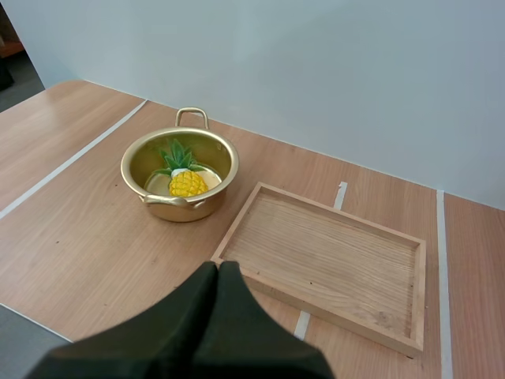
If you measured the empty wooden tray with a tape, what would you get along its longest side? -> about 26.0 centimeters
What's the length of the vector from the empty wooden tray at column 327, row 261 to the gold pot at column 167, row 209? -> about 22.8 centimeters
